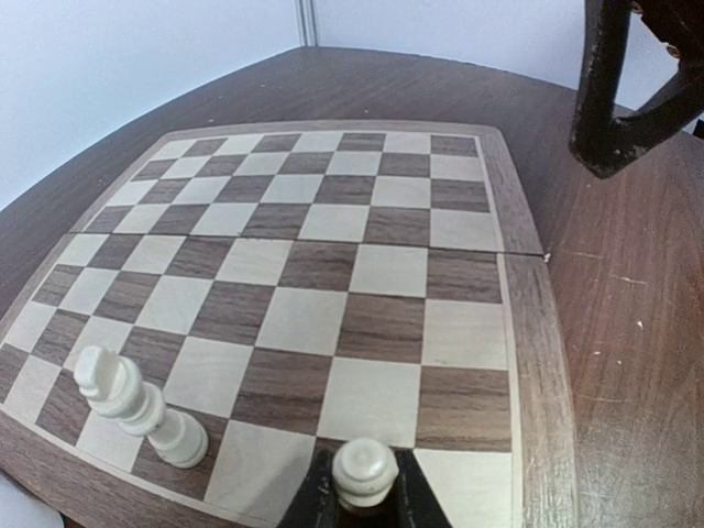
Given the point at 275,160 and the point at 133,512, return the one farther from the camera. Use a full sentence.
In this photo, of the point at 275,160 and the point at 133,512, the more distant one is the point at 275,160.
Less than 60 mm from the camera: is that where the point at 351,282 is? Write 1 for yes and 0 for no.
0
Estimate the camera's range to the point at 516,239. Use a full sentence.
The point at 516,239 appears at a camera distance of 163 mm.
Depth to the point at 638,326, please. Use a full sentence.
From the lens, the point at 638,326 is about 152 mm away.
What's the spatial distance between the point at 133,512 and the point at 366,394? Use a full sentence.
The 3D distance between the point at 133,512 and the point at 366,394 comes to 90 mm.
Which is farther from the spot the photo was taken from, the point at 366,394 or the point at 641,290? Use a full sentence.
Between the point at 366,394 and the point at 641,290, the greater distance from the camera belongs to the point at 641,290.
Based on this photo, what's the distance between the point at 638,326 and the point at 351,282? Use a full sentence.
The straight-line distance between the point at 638,326 and the point at 351,282 is 147 mm.
